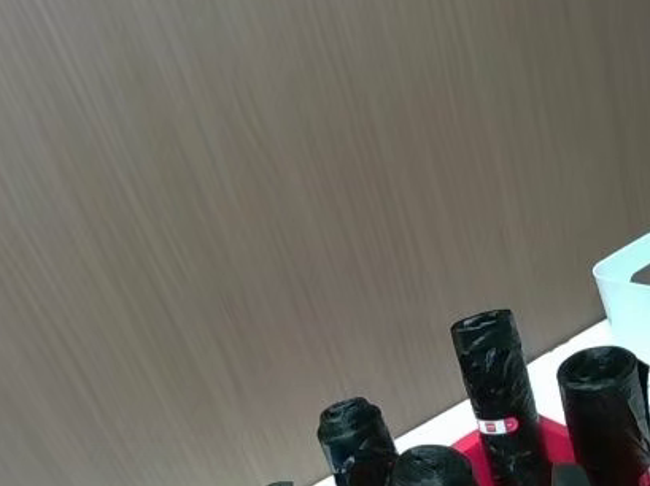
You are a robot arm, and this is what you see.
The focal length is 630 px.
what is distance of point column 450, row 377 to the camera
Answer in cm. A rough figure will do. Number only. 63
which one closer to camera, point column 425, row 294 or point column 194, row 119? point column 194, row 119
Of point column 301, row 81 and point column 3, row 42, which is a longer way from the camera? point column 301, row 81
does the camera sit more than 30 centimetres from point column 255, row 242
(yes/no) yes
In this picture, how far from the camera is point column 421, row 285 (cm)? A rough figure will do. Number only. 61
